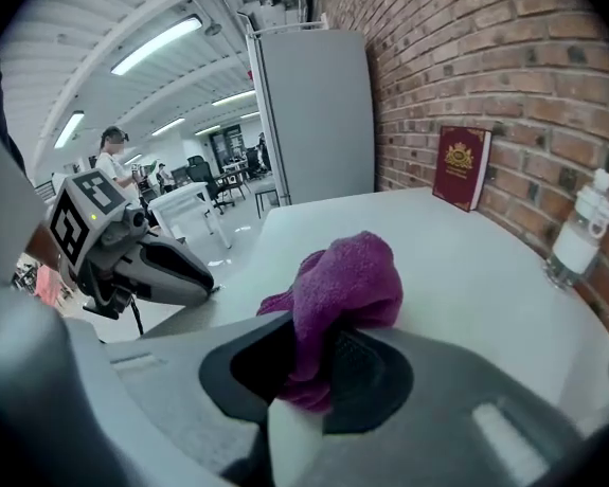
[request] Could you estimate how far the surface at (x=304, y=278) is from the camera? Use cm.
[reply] Looks like 10.1 cm.
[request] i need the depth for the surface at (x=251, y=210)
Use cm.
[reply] Approximately 276.9 cm.
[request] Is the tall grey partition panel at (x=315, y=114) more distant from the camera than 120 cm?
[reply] no
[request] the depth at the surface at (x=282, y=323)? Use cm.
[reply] 8.6 cm, roughly.
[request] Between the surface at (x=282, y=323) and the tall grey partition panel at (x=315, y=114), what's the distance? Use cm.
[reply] It's about 84.4 cm.
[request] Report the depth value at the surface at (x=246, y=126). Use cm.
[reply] Estimated at 380.5 cm.
